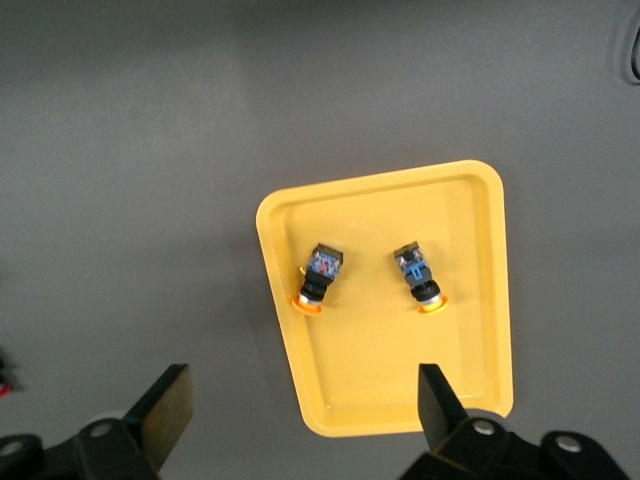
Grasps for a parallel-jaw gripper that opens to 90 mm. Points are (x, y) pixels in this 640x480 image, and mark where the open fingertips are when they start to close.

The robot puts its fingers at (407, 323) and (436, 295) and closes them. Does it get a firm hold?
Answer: No

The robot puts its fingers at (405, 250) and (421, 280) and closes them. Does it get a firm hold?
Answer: No

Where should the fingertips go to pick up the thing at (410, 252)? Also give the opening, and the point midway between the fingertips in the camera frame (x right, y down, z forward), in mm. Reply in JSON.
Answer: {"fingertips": [[397, 280], [437, 265]], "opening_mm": 49, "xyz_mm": [111, 37, 453]}

